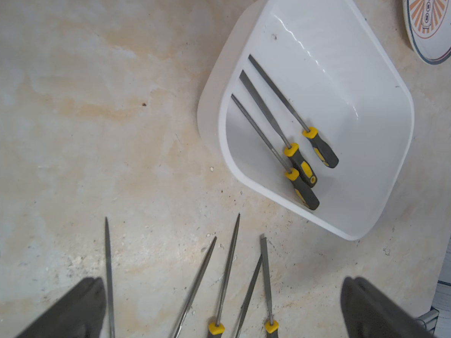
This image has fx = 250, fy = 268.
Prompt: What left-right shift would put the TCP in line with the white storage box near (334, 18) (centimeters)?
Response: 10.6 cm right or so.

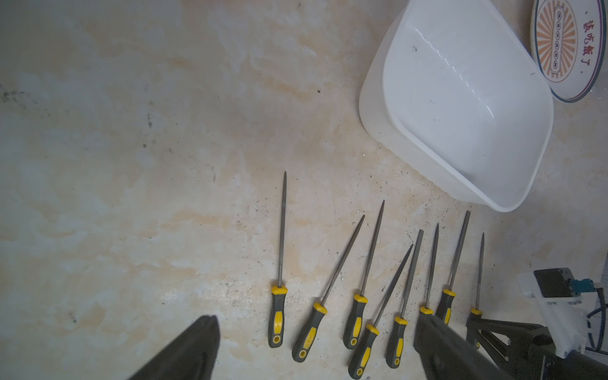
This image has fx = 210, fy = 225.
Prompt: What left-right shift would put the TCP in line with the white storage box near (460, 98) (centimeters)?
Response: 20.4 cm right or so.

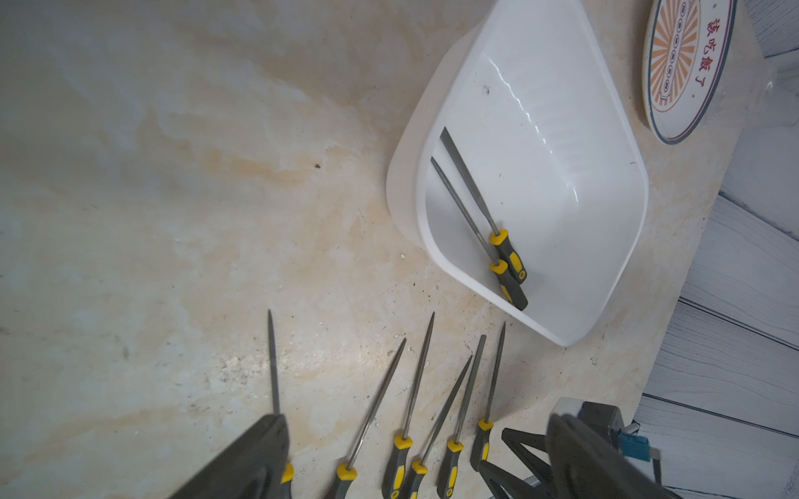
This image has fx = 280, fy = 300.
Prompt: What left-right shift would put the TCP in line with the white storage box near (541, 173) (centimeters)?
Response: 12.6 cm right or so.

